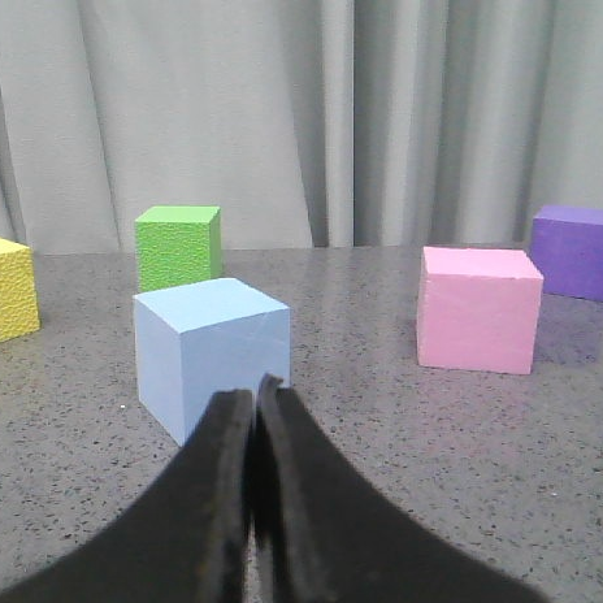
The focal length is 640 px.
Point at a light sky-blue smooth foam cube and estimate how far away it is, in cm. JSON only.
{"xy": [209, 337], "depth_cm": 29.1}
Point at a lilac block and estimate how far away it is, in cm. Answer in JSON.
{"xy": [573, 247], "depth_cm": 49.1}
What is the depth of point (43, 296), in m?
0.51
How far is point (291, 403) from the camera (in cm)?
11.4
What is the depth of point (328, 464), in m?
0.09
